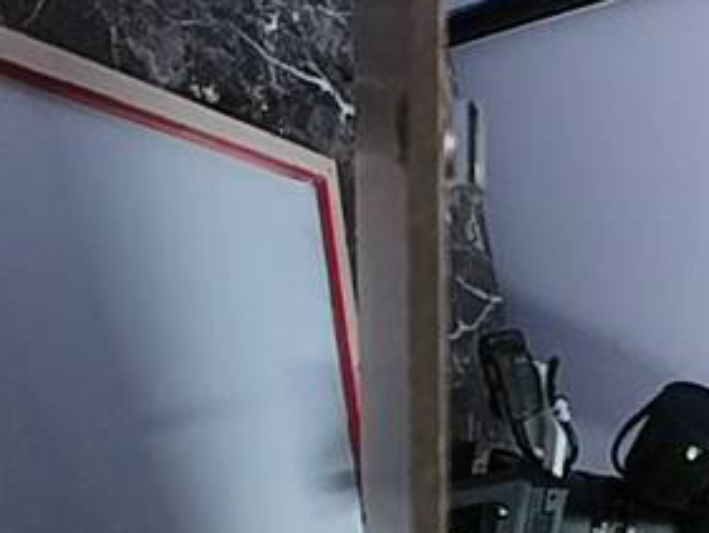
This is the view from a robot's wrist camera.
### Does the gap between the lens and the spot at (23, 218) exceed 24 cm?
yep

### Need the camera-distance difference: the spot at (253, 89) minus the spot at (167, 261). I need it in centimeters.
10.9 cm

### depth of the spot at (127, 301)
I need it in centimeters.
39.7 cm

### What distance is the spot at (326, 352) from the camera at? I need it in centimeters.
55.1 cm

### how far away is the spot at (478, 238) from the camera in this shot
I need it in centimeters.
85.3 cm

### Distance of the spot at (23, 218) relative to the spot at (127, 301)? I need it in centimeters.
6.9 cm

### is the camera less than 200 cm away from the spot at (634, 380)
yep

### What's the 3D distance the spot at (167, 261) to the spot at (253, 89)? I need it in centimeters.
15.7 cm

